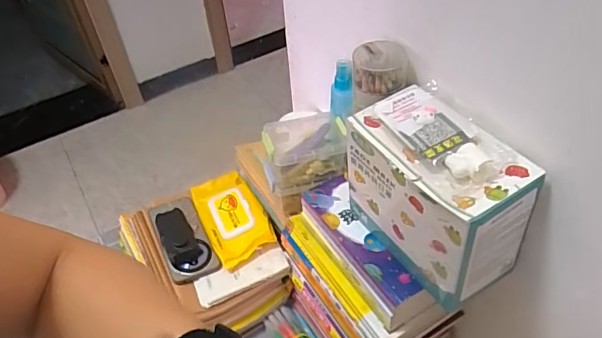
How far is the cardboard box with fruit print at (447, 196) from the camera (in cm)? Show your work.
Endpoints: (357, 112), (508, 272)
Physical size ≈ 24.8 cm
Size in pixels = √((508 - 357)² + (272 - 112)²) = 220 px
Focal length ≈ 490 px
Distance = focal length × physical size / size in pixels = 490 × 24.8 / 220 = 55.2 cm
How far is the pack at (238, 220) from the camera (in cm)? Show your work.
Endpoints: (210, 179), (248, 259)
Physical size ≈ 15.6 cm
Size in pixels = √((248 - 210)² + (259 - 179)²) = 89 px
Distance = focal length × physical size / size in pixels = 490 × 15.6 / 89 = 85.9 cm
